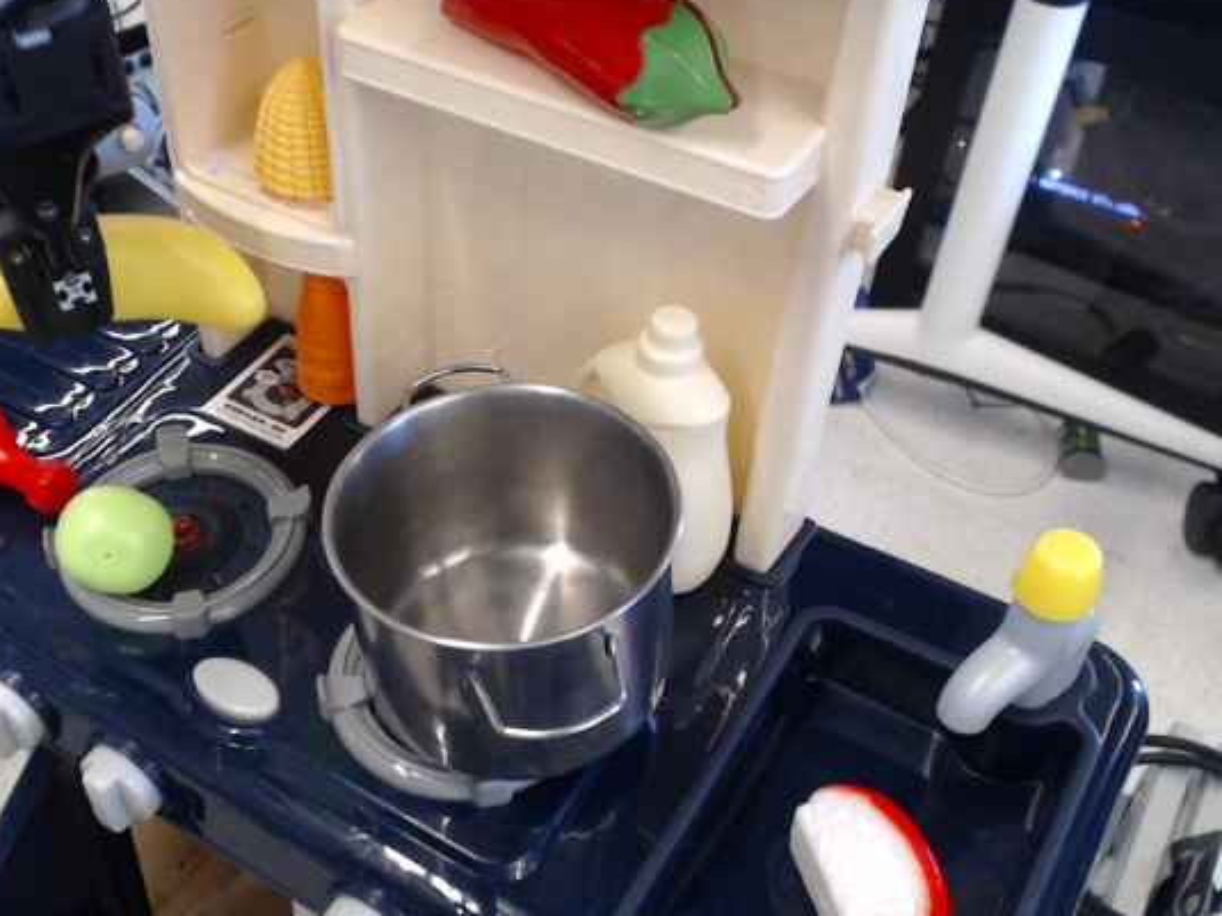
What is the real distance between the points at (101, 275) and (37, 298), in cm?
2.2
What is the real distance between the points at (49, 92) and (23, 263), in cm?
4.7
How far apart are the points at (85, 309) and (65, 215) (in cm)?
5.9
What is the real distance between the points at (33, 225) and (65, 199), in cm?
1.2
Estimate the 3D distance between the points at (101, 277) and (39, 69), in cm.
6.2
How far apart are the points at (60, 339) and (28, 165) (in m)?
0.063
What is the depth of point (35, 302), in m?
0.399
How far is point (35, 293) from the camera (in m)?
0.396
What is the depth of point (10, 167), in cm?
37.7
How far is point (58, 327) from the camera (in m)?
0.420
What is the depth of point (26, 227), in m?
0.380
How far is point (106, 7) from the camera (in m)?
0.365
